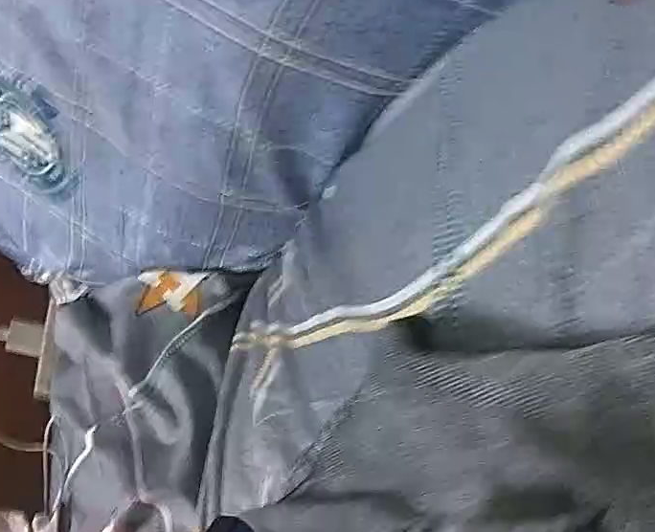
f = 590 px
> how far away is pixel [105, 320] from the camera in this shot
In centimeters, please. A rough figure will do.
The camera is 58 centimeters from pixel [105, 320].
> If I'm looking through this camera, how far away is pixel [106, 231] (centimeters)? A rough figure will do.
That's 57 centimeters.
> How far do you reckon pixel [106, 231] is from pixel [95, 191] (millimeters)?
That's roughly 53 millimeters.
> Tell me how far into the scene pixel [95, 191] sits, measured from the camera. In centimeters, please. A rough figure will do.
Maybe 53 centimeters.
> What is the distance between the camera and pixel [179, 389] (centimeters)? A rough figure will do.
Its depth is about 48 centimeters.
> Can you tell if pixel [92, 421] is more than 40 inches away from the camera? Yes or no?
No.
